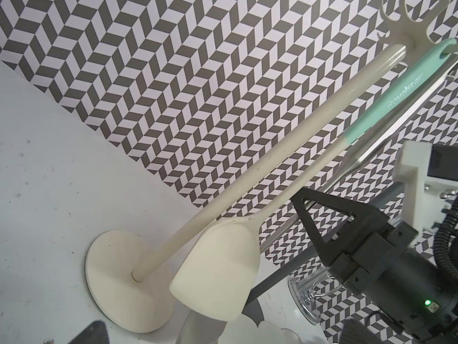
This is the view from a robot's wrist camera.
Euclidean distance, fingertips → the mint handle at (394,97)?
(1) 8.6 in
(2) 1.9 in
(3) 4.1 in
1

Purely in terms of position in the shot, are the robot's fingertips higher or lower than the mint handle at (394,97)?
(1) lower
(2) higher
1

